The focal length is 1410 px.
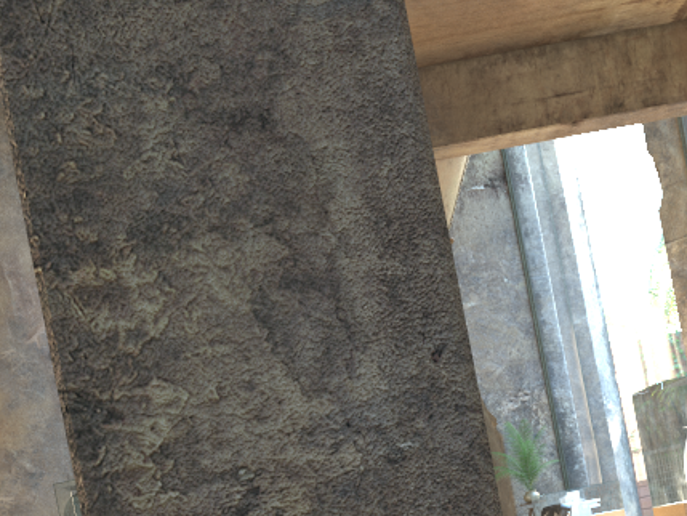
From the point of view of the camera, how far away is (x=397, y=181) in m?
1.57

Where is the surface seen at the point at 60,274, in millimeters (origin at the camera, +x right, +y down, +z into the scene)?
(-303, 18, 1532)

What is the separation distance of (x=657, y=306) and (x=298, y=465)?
31.8m

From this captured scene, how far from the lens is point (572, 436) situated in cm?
2714

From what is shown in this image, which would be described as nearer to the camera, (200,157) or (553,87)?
(200,157)

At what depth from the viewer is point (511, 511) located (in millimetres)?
15760

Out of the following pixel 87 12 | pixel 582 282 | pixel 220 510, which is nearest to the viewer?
pixel 220 510

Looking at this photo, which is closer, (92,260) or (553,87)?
(92,260)

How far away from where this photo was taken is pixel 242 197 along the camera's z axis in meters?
1.56

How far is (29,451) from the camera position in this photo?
22489 mm

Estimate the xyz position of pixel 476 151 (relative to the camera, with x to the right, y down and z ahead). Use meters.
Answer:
(0.90, -0.69, 9.93)

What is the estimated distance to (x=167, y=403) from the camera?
4.95ft

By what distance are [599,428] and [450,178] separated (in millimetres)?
15256

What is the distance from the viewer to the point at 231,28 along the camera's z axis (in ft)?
5.25

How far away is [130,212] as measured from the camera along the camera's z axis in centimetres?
155

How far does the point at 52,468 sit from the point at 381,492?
71.6ft

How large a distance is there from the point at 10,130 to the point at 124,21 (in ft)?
0.55

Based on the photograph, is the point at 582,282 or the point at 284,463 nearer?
the point at 284,463

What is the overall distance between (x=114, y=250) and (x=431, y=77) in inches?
327

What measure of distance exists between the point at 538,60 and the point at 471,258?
21.2ft

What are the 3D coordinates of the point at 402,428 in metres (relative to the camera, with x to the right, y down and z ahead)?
(0.06, 0.18, 1.52)

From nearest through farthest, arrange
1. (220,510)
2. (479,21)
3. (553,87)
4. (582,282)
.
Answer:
(220,510), (479,21), (553,87), (582,282)

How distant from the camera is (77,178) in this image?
5.10ft
